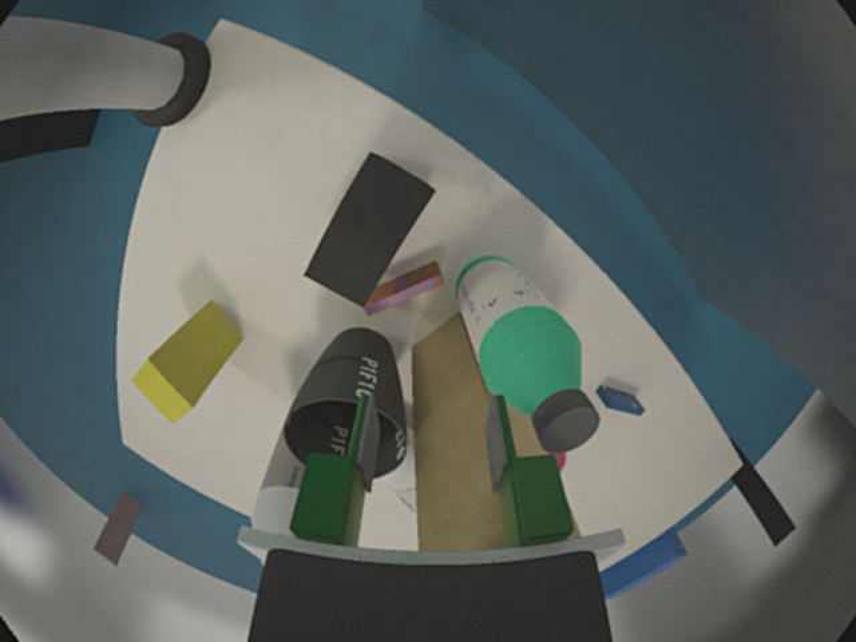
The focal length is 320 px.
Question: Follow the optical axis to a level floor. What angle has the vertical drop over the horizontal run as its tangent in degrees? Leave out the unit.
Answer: 62

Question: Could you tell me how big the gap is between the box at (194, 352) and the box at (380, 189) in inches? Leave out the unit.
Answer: 5.2

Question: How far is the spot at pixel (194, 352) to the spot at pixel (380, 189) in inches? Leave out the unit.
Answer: 8.0

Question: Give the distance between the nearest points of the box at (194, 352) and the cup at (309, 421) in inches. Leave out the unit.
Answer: 3.1

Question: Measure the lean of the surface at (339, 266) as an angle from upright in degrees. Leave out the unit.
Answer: 90

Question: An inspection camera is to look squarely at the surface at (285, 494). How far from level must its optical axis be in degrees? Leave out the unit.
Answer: 0

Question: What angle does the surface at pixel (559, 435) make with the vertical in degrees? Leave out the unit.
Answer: 90

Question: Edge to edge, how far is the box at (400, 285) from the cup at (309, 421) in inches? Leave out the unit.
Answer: 0.9

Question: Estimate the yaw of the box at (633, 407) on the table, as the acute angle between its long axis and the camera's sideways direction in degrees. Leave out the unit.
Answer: 22

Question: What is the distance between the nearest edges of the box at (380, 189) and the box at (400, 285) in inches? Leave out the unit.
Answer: 0.5

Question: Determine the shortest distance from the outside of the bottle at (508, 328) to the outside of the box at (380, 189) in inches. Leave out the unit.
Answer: 2.5

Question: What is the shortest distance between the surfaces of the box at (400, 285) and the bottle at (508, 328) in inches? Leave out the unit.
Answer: 0.7

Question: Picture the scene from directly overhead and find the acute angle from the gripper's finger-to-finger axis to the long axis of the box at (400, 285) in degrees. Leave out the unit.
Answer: 23

